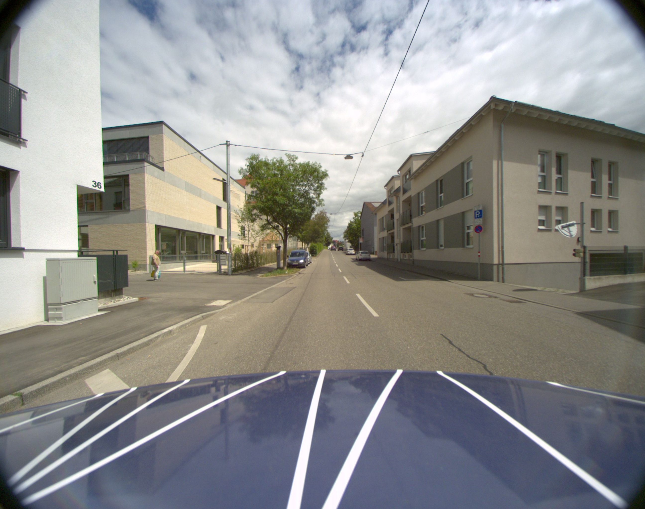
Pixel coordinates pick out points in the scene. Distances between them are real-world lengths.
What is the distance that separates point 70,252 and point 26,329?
1.79 meters

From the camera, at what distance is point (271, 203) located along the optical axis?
44.7 ft

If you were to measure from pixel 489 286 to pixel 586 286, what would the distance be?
3.00 meters

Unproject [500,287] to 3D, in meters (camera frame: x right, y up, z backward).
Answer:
(7.77, -1.35, -9.94)

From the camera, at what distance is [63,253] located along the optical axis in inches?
208

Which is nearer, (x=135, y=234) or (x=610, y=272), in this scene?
(x=610, y=272)

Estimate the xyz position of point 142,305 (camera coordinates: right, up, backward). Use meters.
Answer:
(-5.87, -1.56, -7.31)

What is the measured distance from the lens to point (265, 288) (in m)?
10.4

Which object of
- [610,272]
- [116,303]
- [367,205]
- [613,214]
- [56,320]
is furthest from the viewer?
[367,205]

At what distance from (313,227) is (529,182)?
123 feet

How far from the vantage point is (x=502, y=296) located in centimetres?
820

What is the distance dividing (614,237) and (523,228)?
25.4 ft

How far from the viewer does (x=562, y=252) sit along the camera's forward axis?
1217cm

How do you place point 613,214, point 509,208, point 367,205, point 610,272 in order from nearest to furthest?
1. point 610,272
2. point 509,208
3. point 613,214
4. point 367,205

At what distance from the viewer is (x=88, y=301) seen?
538 centimetres

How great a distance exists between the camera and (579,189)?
12.5 metres

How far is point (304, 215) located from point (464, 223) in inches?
396

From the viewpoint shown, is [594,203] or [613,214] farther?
[613,214]

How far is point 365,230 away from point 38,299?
191 feet

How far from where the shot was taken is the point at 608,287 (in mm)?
8168

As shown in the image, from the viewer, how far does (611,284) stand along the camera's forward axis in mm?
8203

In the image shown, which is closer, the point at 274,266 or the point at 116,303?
the point at 116,303

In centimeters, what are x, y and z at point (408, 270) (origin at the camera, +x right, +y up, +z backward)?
(679, -104, -1818)
